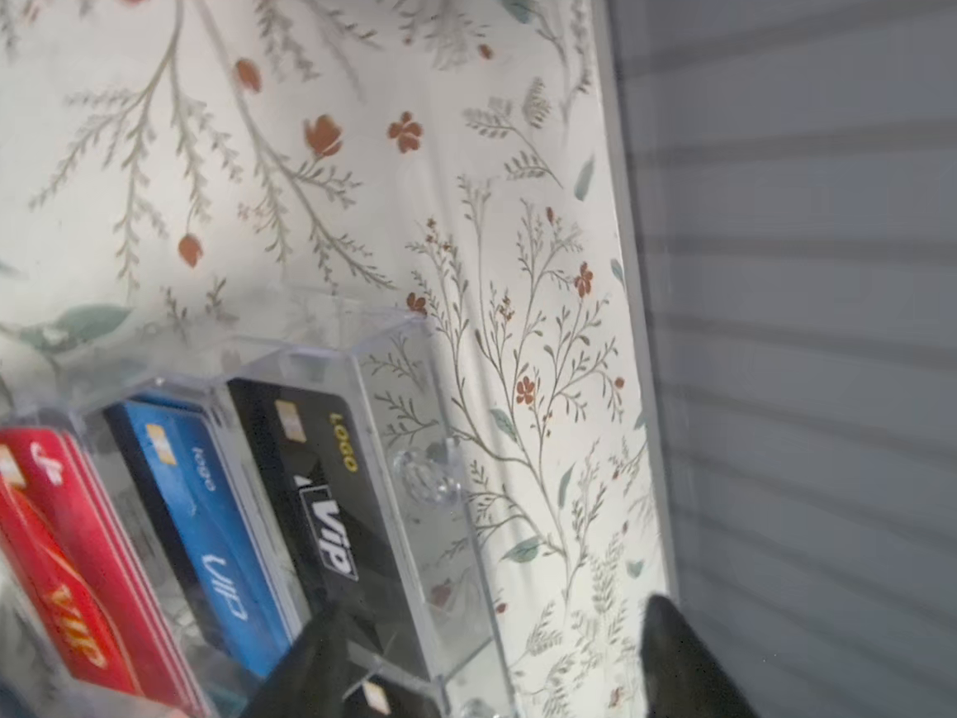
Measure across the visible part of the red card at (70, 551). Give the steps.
Actual size ≈ 8.3 cm
Opposite edges: (6, 428), (148, 698)
Size in pixels = √((148 − 6)² + (698 − 428)²) = 305 px
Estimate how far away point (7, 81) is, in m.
0.157
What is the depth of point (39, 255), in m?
0.165
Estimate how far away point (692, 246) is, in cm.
38.5
